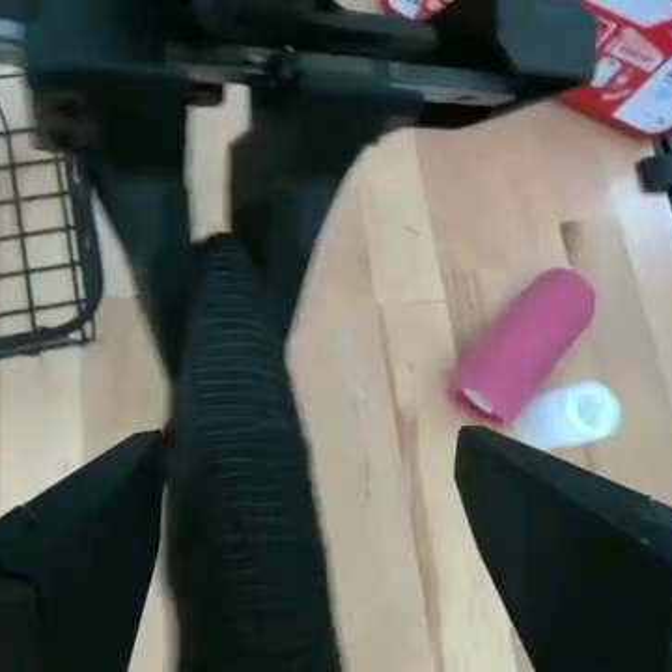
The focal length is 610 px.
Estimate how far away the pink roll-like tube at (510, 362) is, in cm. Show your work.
True size ≈ 10.9 cm
Opposite edges: (468, 410), (584, 278)
Apparent size = sqrt((584 - 468)^2 + (410 - 278)^2) = 176 px
Depth = focal length * true size / apparent size = 610 * 10.9 / 176 = 37.8 cm
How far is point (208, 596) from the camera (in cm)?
9.2
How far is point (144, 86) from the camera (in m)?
0.113
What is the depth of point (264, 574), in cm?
9.3
